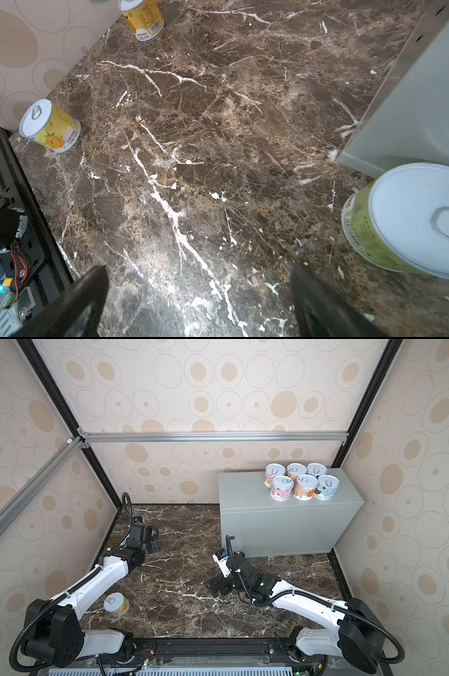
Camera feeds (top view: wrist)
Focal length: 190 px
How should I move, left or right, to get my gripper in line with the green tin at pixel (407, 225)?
right
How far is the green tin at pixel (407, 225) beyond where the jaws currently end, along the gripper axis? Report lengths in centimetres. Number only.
4.1
